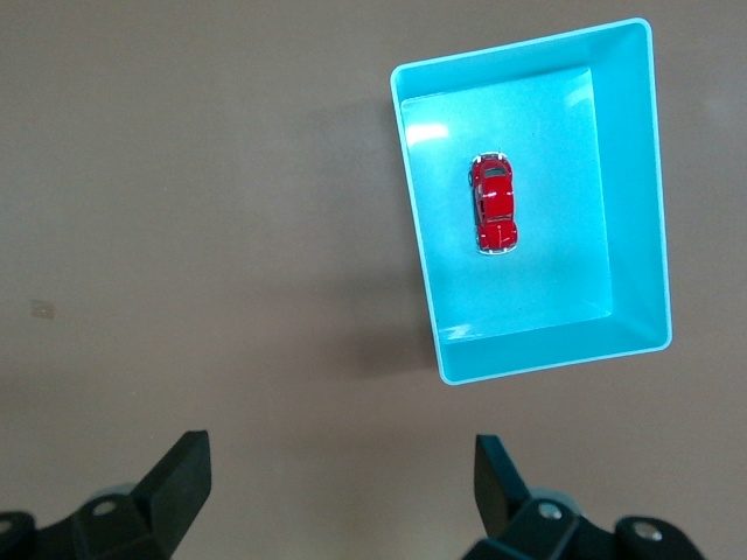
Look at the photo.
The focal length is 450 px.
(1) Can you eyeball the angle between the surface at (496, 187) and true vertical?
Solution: 83 deg.
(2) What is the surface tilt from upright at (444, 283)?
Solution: 90 deg.
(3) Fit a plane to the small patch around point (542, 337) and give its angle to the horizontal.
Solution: 84 deg.
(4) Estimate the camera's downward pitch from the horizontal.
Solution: 80 deg.
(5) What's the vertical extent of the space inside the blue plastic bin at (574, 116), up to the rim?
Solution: 9.2 cm.
